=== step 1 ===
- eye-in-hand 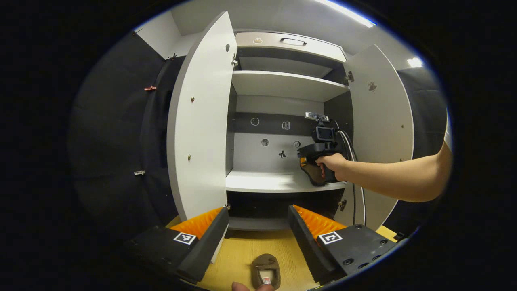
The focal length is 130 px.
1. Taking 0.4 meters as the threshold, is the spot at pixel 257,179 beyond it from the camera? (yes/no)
Yes.
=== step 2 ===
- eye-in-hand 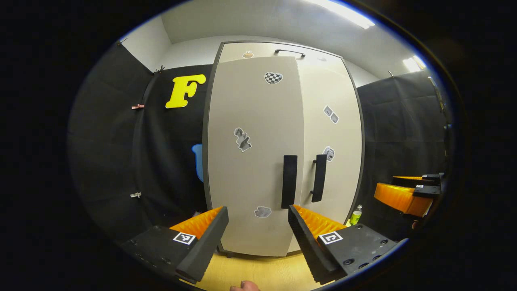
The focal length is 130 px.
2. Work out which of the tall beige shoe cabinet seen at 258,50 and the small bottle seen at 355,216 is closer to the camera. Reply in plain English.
The tall beige shoe cabinet, by the look of it.
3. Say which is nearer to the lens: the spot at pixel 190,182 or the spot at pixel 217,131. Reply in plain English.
The spot at pixel 217,131 is nearer the lens.
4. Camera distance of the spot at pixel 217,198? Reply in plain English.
It's about 0.347 meters away.
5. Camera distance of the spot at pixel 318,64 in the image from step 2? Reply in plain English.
Looks like 0.344 meters.
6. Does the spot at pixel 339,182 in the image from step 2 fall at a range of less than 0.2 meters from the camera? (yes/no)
No.
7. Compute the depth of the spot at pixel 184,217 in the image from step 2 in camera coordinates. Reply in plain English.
About 0.783 meters from the camera.
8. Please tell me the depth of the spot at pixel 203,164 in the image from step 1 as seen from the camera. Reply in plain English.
It's 0.239 meters away.
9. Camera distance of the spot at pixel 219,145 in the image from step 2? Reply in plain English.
Roughly 0.343 meters from the viewpoint.
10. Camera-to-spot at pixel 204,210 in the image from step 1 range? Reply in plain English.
Maybe 0.235 meters.
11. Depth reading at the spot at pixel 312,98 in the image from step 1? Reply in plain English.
About 0.628 meters from the camera.
